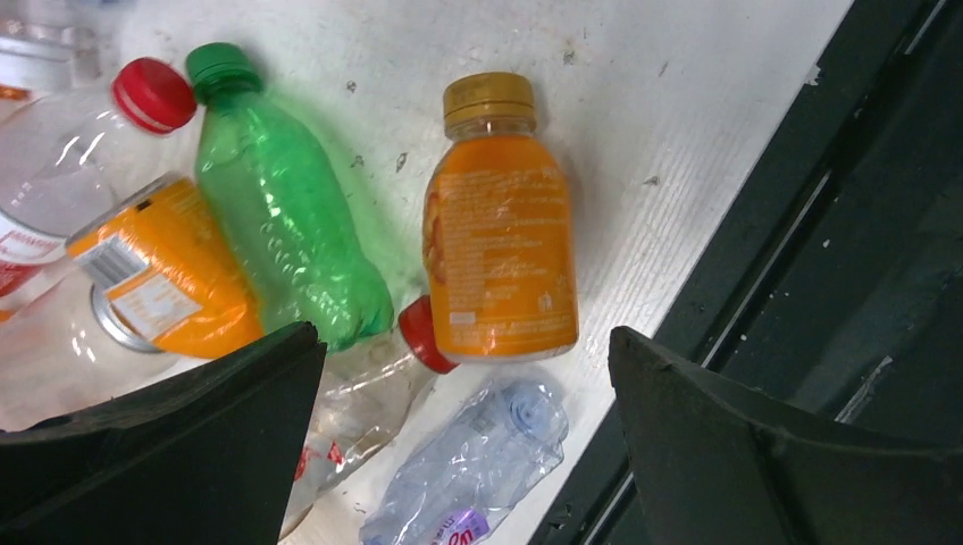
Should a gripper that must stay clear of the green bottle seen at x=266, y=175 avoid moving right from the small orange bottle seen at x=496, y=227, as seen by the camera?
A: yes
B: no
B
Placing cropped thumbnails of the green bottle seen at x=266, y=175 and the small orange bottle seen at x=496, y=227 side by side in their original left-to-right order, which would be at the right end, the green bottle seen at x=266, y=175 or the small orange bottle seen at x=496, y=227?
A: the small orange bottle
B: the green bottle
A
